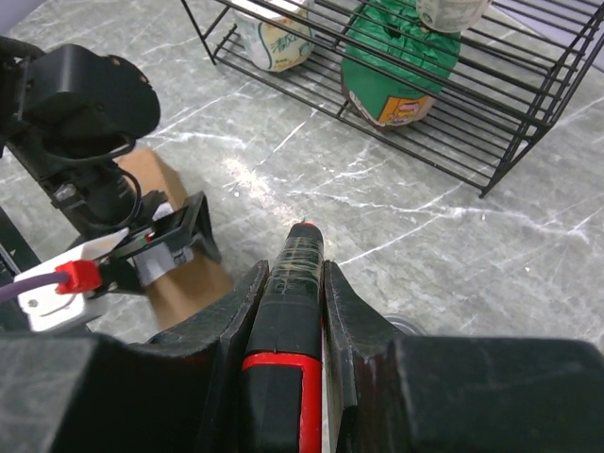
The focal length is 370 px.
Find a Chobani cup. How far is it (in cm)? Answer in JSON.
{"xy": [445, 16], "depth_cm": 33.8}
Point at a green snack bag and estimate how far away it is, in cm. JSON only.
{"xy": [389, 103], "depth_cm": 41.6}
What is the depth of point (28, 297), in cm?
23.6
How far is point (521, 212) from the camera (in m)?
0.447
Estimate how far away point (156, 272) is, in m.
0.393
